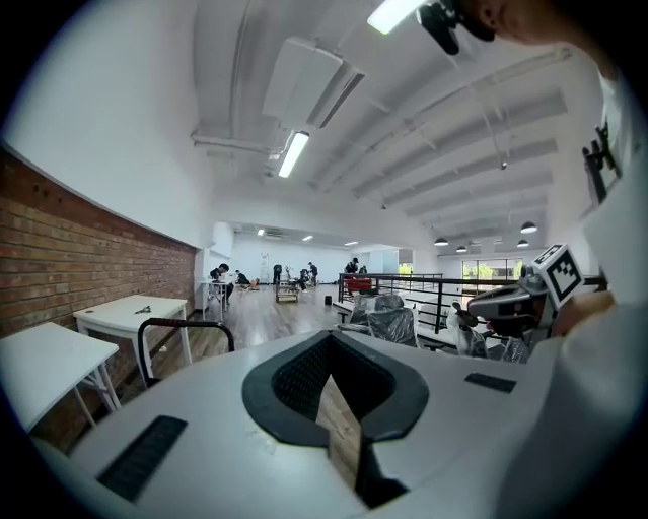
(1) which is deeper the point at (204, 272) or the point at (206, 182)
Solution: The point at (204, 272).
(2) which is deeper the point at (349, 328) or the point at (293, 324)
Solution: The point at (293, 324).
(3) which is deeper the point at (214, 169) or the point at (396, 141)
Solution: The point at (214, 169).
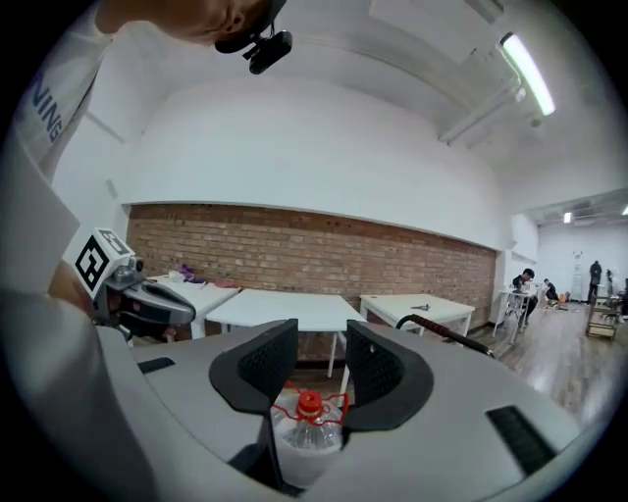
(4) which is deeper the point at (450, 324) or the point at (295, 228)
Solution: The point at (450, 324).
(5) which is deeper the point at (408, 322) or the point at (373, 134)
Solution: The point at (373, 134).
